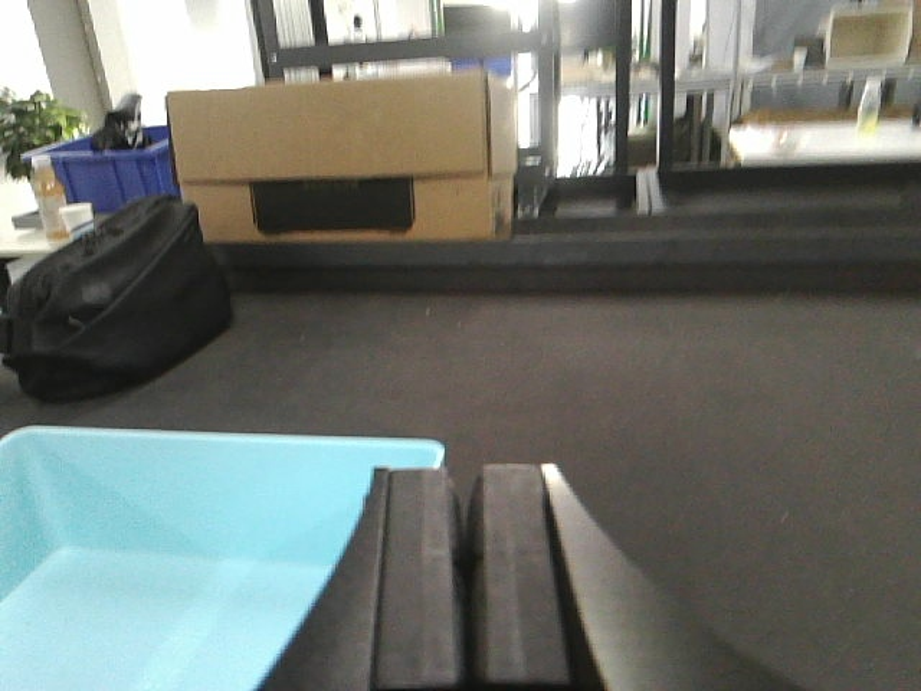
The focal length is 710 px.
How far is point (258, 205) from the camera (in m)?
1.034
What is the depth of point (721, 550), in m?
0.474
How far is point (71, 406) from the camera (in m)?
0.773
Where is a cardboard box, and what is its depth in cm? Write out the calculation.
Location: (338, 160)
Opposite edges: (176, 166), (516, 153)
Size in the image = √((516 - 176)² + (166 - 153)²) = 340 px
Actual size ≈ 49.4 cm
Depth = focal length × actual size / size in the image = 710 × 49.4 / 340 = 103.2 cm
